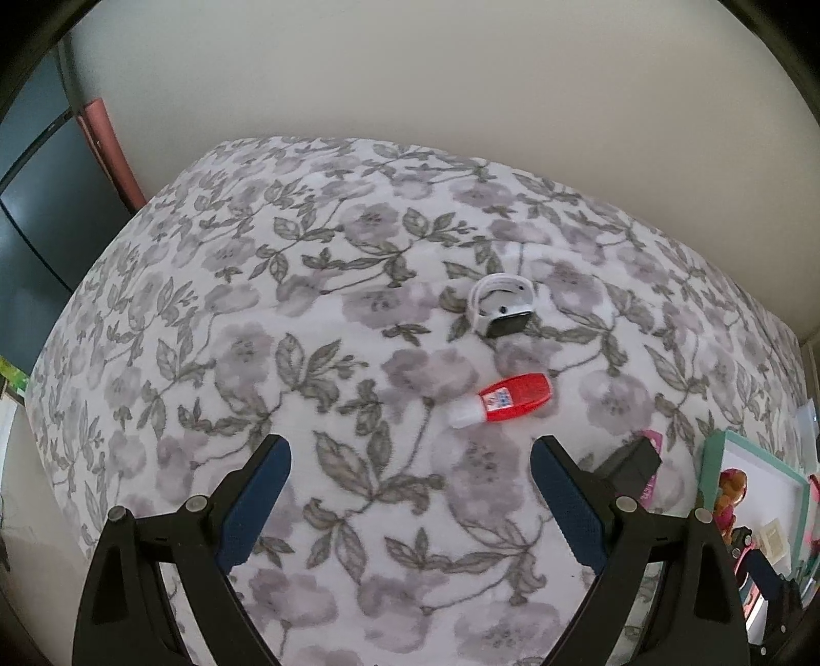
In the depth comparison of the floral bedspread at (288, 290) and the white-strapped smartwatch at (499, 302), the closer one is the white-strapped smartwatch.
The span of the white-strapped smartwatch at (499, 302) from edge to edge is 5 cm.
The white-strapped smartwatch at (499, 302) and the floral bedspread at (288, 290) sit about 19 cm from each other.
